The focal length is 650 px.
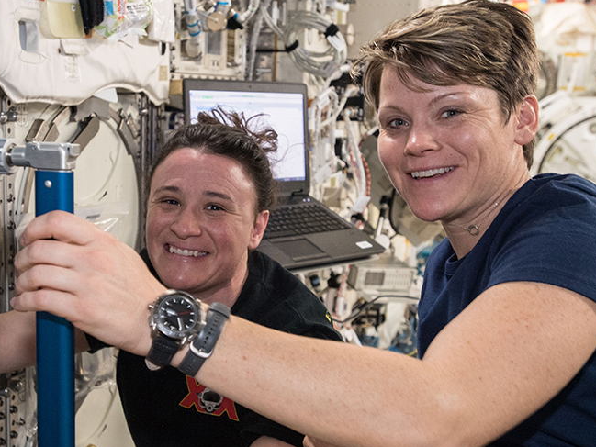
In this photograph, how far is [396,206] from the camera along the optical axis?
3.54 meters

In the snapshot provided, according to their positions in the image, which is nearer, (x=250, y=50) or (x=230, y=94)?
(x=230, y=94)

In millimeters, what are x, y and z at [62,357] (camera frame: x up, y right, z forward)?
(-188, -328, 931)

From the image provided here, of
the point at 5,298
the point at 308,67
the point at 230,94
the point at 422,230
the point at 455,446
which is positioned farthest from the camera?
the point at 422,230

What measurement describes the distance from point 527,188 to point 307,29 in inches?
82.3

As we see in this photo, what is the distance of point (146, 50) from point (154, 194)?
0.78m

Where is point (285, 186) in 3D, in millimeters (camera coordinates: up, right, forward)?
(149, -51, 2658)

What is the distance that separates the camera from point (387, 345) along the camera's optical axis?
3988 mm

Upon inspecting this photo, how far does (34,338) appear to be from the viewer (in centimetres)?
149

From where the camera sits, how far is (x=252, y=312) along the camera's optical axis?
146cm

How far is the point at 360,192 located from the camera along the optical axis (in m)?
3.09

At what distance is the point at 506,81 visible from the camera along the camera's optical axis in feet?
4.02

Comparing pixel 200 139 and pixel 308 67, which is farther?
pixel 308 67

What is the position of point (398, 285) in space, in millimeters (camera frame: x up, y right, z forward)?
(-304, 488, 3158)

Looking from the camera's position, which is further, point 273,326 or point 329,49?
point 329,49

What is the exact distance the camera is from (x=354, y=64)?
1585 millimetres

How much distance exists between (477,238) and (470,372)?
54 cm

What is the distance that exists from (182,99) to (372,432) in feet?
5.79

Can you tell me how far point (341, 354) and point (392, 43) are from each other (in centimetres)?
70

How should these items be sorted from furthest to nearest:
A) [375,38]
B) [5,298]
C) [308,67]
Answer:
[308,67] → [5,298] → [375,38]

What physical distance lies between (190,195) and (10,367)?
21.7 inches

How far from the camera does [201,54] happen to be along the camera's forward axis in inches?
102

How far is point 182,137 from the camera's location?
5.16 feet
